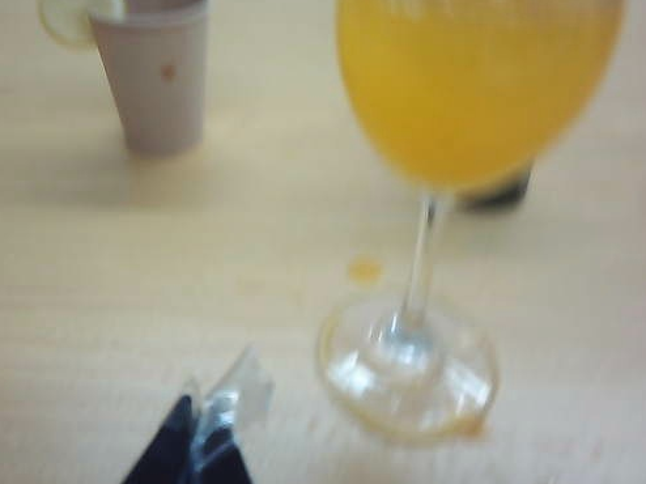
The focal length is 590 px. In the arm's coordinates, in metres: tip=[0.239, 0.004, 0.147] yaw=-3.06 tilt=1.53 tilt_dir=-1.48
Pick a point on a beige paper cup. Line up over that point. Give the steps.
Beige paper cup: at (153, 50)
Where the gripper would land: below the picture
Error right in the picture ≈ -0.054 m
Error up in the picture ≈ 0.266 m
Picture right, in the arm's axes = (cos(yaw), sin(yaw)) = (cos(-3.06), sin(-3.06)) = (-0.997, -0.082)
Picture up, in the arm's axes = (-sin(yaw), cos(yaw)) = (0.082, -0.997)
Move = error right × picture right + error up × picture up = -0.054 × (-0.997, -0.082) + 0.266 × (0.082, -0.997) = (0.076, -0.261) m
Target = tip + move = (0.239, 0.004) + (0.076, -0.261) = (0.315, -0.257) m
Length of the move = √(0.076² + (-0.261)²) = 0.272 m
Lined up before the move (within 0.02 m)? 0.272 ≥ 0.02, so no
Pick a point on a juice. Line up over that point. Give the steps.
Juice: at (475, 42)
Where the gripper would land: below the picture
Error right in the picture ≈ 0.061 m
Error up in the picture ≈ 0.076 m
Picture right, in the arm's axes = (cos(yaw), sin(yaw)) = (cos(-3.06), sin(-3.06)) = (-0.997, -0.082)
Picture up, in the arm's axes = (-sin(yaw), cos(yaw)) = (0.082, -0.997)
Move = error right × picture right + error up × picture up = 0.061 × (-0.997, -0.082) + 0.076 × (0.082, -0.997) = (-0.055, -0.081) m
Target = tip + move = (0.239, 0.004) + (-0.055, -0.081) = (0.184, -0.077) m
Length of the move = √((-0.055)² + (-0.081)²) = 0.098 m
Lined up before the move (within 0.02 m)? 0.098 ≥ 0.02, so no
